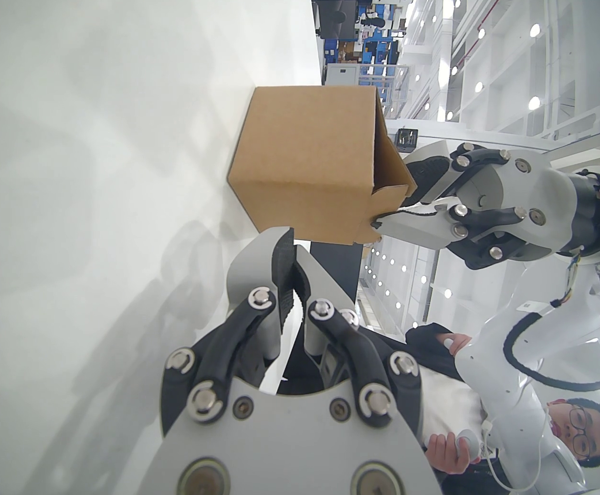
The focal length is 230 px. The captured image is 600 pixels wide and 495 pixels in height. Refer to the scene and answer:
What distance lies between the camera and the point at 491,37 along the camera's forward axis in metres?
3.98

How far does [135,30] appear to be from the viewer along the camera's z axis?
0.06m

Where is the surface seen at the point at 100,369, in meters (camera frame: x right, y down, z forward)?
(-0.058, 0.036, 0.061)

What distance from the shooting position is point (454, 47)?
4.87m

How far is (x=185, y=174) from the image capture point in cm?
9.4

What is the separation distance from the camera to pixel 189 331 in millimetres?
106

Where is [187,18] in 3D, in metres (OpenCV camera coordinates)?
(-0.044, -0.090, 0.082)

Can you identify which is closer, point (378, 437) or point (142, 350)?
point (378, 437)

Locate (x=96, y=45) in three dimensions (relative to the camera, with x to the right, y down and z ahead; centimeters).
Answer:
(-5.2, -5.2, 5.1)

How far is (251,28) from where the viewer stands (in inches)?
5.55

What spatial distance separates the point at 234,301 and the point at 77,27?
0.293 ft

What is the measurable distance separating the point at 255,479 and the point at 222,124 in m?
0.14

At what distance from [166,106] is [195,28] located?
0.04 meters

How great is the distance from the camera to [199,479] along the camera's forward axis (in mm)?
44

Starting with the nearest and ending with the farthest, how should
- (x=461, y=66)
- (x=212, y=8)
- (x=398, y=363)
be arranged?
(x=398, y=363) → (x=212, y=8) → (x=461, y=66)

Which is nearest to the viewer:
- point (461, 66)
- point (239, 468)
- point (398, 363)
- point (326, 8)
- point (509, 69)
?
point (239, 468)

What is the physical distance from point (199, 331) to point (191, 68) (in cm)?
12.1

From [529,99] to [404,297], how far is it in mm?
4572

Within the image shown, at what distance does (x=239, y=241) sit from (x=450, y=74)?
7.26 metres

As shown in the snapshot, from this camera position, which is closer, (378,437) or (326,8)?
(378,437)

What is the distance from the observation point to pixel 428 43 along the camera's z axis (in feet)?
17.54

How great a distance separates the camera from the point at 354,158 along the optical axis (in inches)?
5.00

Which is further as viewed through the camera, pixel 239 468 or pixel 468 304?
pixel 468 304
